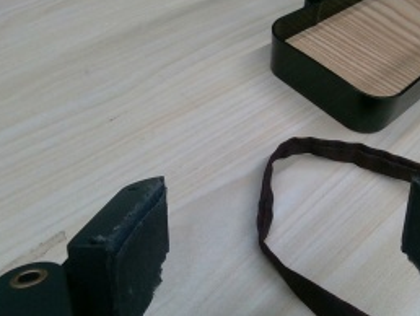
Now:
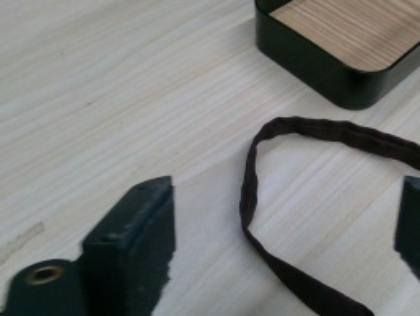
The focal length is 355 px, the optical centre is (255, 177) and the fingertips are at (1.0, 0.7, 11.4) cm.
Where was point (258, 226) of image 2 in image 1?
[274, 241]
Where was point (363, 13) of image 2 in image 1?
[373, 43]
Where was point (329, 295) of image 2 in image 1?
[343, 309]
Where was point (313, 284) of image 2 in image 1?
[327, 297]
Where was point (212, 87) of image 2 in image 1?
[229, 107]
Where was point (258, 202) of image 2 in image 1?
[273, 218]
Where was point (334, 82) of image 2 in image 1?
[346, 106]
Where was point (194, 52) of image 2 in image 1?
[213, 74]
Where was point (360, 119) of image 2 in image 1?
[371, 142]
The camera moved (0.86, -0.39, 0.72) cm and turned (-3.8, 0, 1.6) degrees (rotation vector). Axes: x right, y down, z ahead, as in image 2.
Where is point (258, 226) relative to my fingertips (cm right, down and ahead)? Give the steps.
In image 1: (274, 241)
Lens distortion: small
Corrected for the turn = (274, 241) rotated by (3.8, 0, -1.6) degrees = (275, 216)
Parallax in x = 275 - 258 = 17 px
Pixels from centre = 275 - 255 = 20 px
Depth = (focal length × move right - pixels from centre × move ahead) / parallax = (355 × 0.86 - 20 × 0.72) / 17 = (305.3 - 14.4) / 17 = 290.9 / 17 = 17.1 cm
Right of the camera = (x - centre x) × depth / focal length = (258 - 255) × 17.1 / 355 = 0.1 cm
Down from the camera = (y - centre y) × depth / focal length = (226 - 177) × 17.1 / 355 = 2.4 cm
Offset = (right, down, depth) - fingertips = (0.1, 2.4, 17.1) - (1.0, 0.7, 11.4) = (-0.9, 1.7, 5.7) cm
Between the fingers? no
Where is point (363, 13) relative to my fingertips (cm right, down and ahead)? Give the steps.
In image 1: (373, 43)
Lens distortion: small
Corrected for the turn = (373, 43) rotated by (3.8, 0, -1.6) degrees = (372, 12)
Parallax in x = 372 - 363 = 9 px, too small to triangulate
Estimated depth ≈ 24.6 cm
Right of the camera = (x - centre x) × depth / focal length = (363 - 255) × 24.6 / 355 = 7.5 cm
Down from the camera = (y - centre y) × depth / focal length = (13 - 177) × 24.6 / 355 = -11.4 cm
Offset = (right, down, depth) - fingertips = (7.5, -11.4, 24.6) - (1.0, 0.7, 11.4) = (6.5, -12.1, 13.2) cm
Between the fingers? no
